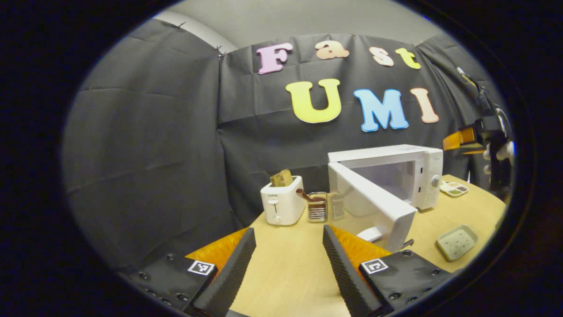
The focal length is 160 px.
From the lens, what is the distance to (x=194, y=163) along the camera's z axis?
28.53 inches

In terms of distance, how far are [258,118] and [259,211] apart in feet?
2.295

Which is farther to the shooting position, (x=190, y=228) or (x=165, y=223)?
(x=190, y=228)

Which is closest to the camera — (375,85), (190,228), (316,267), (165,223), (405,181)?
(316,267)

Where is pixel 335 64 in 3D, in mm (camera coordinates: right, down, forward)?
(378, -759, 838)

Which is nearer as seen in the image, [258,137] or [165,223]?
[165,223]

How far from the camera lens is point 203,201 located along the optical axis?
732 millimetres

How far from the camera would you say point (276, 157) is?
915 millimetres

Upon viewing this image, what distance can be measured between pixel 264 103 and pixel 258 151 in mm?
360

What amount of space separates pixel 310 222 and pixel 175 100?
96.8 cm

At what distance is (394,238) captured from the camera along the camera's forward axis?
0.101m

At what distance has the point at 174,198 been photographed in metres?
0.587

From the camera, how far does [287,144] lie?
902 mm

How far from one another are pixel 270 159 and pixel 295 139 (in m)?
0.199

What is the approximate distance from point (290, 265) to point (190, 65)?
1282 mm

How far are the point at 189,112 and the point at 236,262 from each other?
2.942 feet

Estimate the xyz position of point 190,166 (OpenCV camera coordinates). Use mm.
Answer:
(-481, 45, 704)

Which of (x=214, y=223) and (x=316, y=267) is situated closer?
(x=316, y=267)

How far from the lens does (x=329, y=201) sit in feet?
1.845

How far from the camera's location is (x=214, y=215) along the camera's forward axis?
76.9 centimetres

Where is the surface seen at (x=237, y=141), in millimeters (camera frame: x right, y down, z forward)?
(-282, -121, 928)

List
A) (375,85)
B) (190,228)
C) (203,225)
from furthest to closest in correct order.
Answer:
(375,85) → (203,225) → (190,228)

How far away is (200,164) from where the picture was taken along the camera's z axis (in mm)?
763
